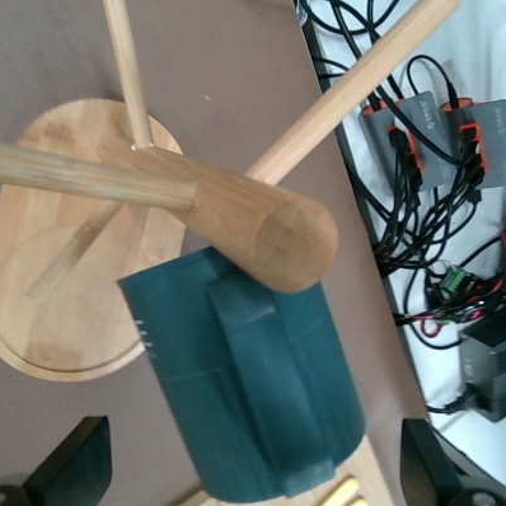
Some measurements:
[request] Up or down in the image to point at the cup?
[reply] Up.
